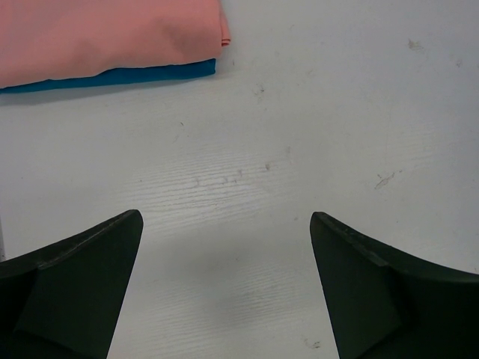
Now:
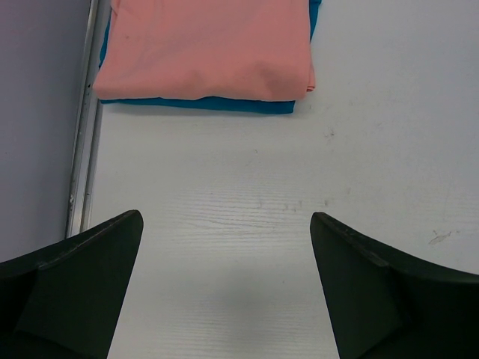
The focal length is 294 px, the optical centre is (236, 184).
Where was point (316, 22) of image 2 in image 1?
out of view
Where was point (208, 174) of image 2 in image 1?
[132, 160]
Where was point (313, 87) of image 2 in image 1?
[228, 40]
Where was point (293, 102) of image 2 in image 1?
[213, 60]
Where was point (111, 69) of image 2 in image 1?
out of view
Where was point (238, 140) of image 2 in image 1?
[159, 114]
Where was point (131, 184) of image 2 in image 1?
[44, 188]
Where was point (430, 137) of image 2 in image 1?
[363, 78]
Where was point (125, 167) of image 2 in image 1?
[32, 169]
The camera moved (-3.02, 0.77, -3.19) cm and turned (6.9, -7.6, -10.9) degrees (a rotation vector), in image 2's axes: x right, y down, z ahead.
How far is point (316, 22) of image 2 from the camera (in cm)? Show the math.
Match in image 1: out of view, so can't triangulate
Depth ≈ 38.6 cm
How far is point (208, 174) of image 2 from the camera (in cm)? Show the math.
Match in image 1: (132, 160)
Lens distortion: small
Corrected for the turn = (132, 160) rotated by (-6.9, 7.6, 10.9) degrees = (177, 181)
Shift in x = 177 - 208 = -31 px
Pixels from centre = 177 - 236 = -59 px
Depth = (focal length · move right - pixels from centre · move ahead) / shift = (294 · (-3.02) - (-59) · (-3.19)) / (-31) = (-887.88 - 188.21) / (-31) = -1076.09 / (-31) = 34.7 cm
